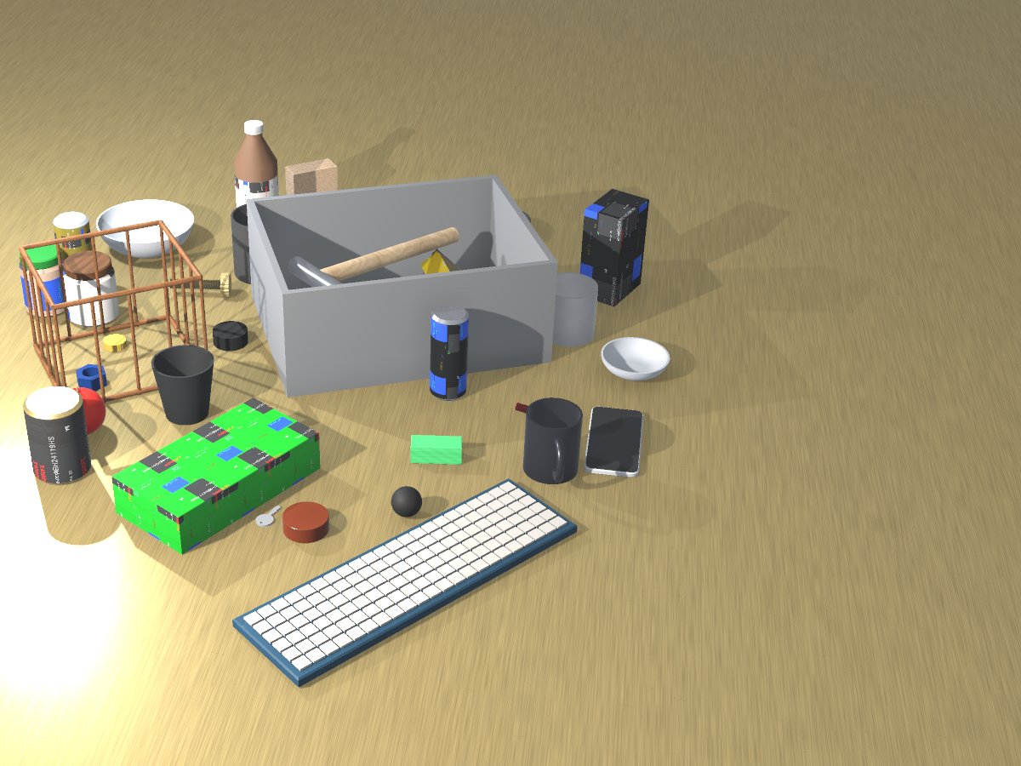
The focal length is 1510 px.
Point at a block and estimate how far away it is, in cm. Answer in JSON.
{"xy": [436, 449], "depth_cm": 203.5}
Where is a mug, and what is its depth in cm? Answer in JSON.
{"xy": [574, 310], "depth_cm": 228.2}
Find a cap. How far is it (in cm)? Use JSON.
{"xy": [115, 342], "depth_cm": 225.0}
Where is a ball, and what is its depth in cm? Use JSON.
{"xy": [406, 501], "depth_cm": 192.4}
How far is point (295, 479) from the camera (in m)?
1.993
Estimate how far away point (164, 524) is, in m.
1.863
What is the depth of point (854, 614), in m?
1.830
